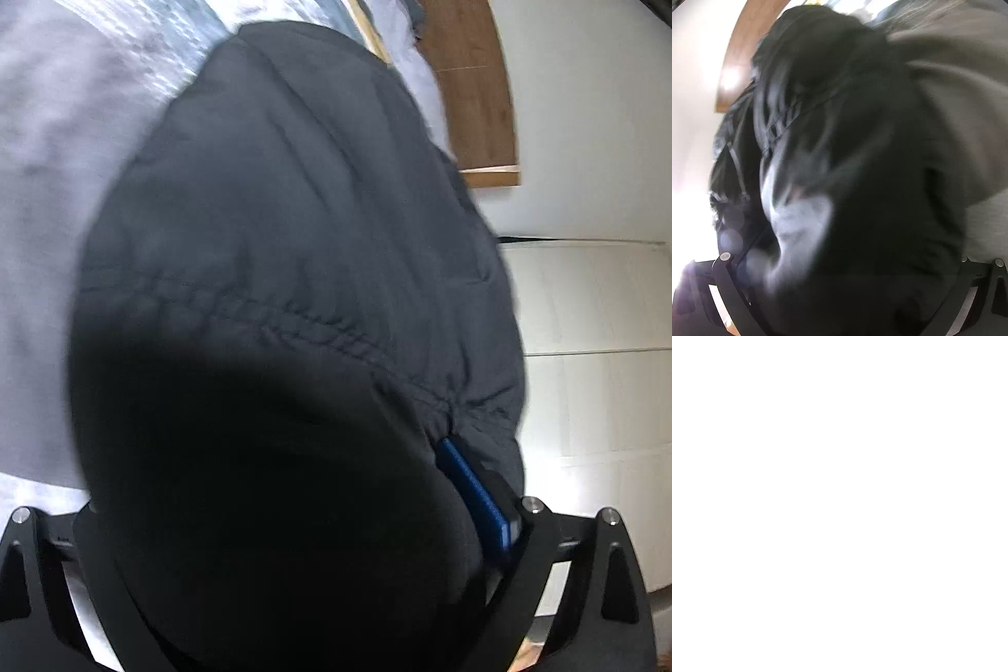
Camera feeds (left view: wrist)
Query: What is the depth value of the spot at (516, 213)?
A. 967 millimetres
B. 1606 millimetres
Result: B
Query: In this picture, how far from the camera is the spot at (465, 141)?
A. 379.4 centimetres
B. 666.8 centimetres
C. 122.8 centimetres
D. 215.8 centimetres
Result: C
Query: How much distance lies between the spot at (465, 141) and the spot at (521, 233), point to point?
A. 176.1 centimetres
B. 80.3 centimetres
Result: B
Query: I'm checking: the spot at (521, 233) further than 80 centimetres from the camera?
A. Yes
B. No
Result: A
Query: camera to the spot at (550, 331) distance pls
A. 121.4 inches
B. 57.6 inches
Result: B
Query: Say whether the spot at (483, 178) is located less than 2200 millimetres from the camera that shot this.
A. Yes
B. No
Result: A
